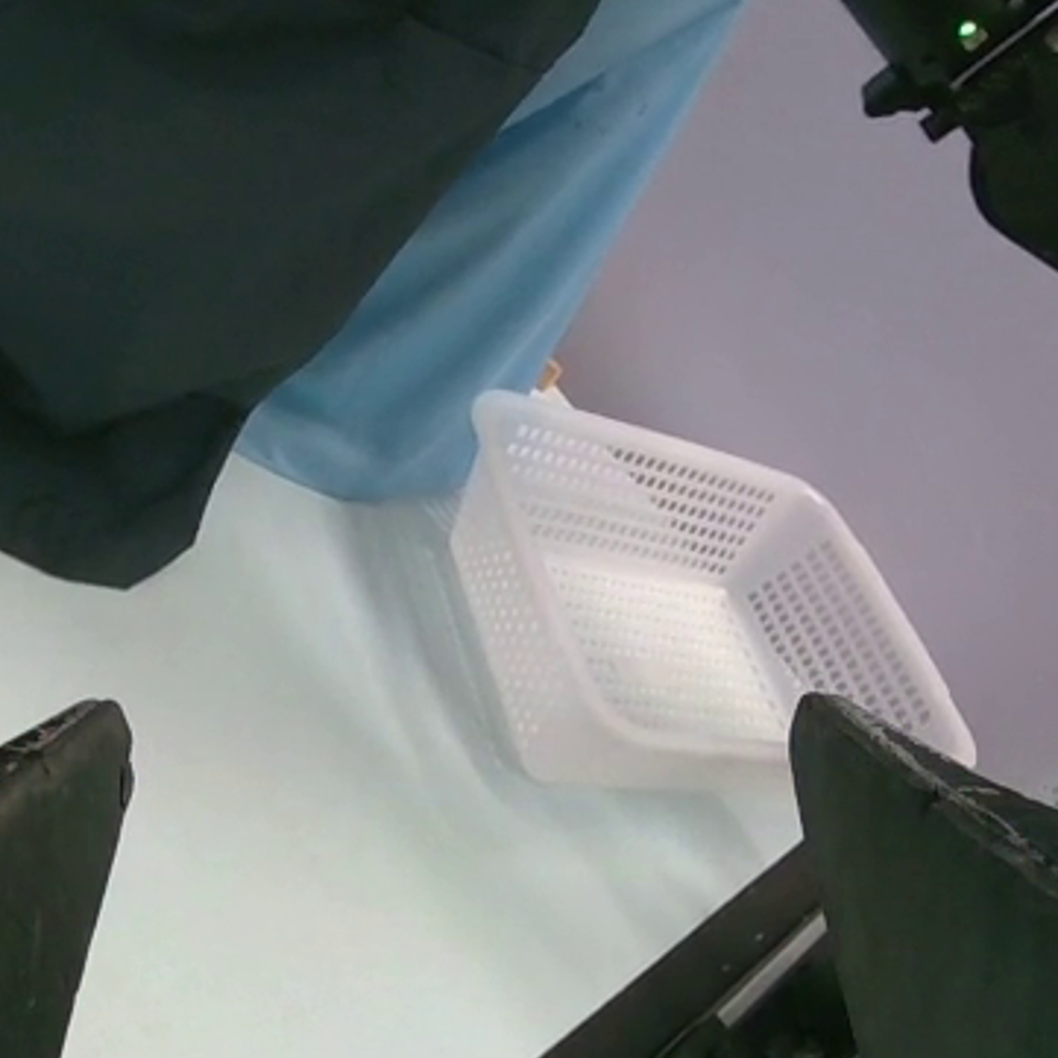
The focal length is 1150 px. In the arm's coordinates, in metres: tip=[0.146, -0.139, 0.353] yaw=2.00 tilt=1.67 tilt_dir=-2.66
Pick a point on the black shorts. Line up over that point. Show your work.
Black shorts: pixel (162, 106)
Where the gripper would land: below the image
Offset right in the image ≈ -0.071 m
Offset up in the image ≈ 0.364 m
Image right, in the arm's axes = (cos(yaw), sin(yaw)) = (cos(2.00), sin(2.00)) = (-0.416, 0.909)
Image up, in the arm's axes = (-sin(yaw), cos(yaw)) = (-0.909, -0.416)
Move = offset right · image right + offset up · image up = -0.071 · (-0.416, 0.909) + 0.364 · (-0.909, -0.416) = (-0.301, -0.216) m
New position = tip + move = (0.146, -0.139) + (-0.301, -0.216) = (-0.155, -0.355) m
Distance to move = √((-0.301)² + (-0.216)²) = 0.370 m
Lined up before the move (within 0.02 m)? 0.370 ≥ 0.02, so no
